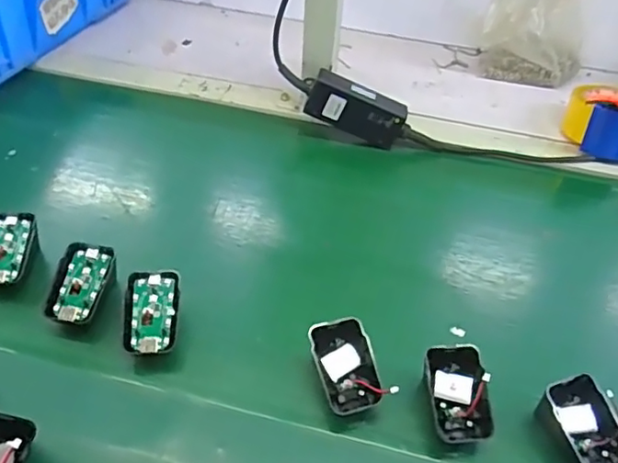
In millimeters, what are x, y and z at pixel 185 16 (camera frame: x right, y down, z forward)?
(-208, -362, 955)

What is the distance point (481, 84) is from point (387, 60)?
145 mm

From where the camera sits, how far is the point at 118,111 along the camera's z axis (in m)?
0.757

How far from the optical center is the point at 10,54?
28.79 inches

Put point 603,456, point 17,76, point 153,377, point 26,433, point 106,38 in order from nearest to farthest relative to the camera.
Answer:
1. point 26,433
2. point 603,456
3. point 153,377
4. point 17,76
5. point 106,38

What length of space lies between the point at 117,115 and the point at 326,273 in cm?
34.6

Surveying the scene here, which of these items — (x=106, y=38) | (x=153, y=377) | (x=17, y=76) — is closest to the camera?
(x=153, y=377)

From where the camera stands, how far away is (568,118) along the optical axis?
717mm

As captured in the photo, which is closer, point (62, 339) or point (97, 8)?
point (62, 339)

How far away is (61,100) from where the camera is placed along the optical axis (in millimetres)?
771

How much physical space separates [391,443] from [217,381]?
0.488ft

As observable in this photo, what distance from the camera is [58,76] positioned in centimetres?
78.3

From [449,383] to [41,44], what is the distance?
70.5cm

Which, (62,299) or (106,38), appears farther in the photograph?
(106,38)

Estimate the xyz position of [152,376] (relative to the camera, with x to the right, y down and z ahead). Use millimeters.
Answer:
(-125, 116, 456)

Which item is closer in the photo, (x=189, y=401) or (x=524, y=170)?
(x=189, y=401)

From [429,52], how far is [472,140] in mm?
231

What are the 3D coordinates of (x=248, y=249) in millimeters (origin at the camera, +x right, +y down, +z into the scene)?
(-76, 23, 715)

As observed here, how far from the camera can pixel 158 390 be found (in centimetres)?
43.6

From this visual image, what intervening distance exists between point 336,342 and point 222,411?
10.0 centimetres

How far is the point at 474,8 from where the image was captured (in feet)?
2.914

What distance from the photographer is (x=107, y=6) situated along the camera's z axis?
91.4 centimetres

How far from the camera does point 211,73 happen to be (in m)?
0.818
